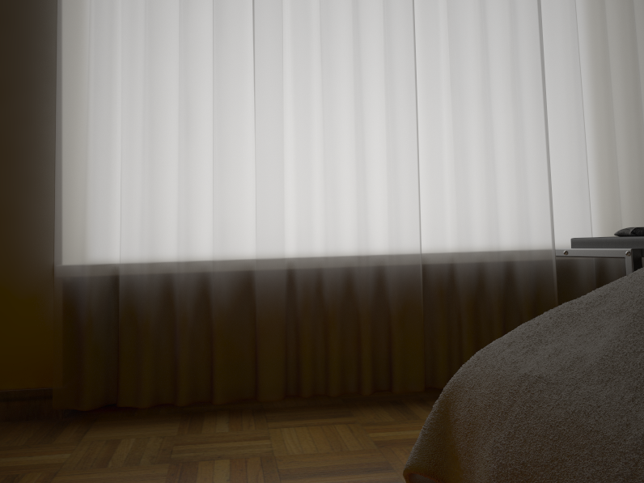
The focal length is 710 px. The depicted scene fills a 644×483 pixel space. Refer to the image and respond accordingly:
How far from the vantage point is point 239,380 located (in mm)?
2299

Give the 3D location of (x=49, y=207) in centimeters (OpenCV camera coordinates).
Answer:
(-87, -11, 229)

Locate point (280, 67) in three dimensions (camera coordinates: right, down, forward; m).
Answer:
(-0.14, -0.57, 2.29)

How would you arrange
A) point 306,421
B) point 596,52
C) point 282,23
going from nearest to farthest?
point 306,421
point 282,23
point 596,52

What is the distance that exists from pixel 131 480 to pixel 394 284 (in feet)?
3.32

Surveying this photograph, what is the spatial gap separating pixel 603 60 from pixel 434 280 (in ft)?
3.17

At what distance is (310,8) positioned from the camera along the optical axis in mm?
2319

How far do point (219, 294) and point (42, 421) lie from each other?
0.67 m

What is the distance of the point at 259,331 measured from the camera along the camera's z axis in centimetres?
227

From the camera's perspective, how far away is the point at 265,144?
2.27 m

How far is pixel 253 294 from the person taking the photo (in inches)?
90.9

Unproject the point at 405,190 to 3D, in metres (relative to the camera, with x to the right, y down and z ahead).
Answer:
(0.28, -0.17, 2.35)

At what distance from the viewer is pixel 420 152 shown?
240cm

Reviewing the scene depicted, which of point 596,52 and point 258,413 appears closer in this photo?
point 258,413

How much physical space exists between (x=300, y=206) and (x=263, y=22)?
612 millimetres

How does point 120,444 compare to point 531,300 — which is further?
point 531,300

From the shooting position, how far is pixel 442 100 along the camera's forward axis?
7.84ft

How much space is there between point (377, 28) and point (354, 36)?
0.11 m

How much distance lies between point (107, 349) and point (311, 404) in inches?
26.5

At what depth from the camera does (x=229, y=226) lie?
2275mm

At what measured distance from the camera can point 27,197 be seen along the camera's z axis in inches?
89.7

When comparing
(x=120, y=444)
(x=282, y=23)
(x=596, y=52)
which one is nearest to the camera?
(x=120, y=444)

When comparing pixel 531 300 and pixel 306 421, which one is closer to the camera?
pixel 306 421
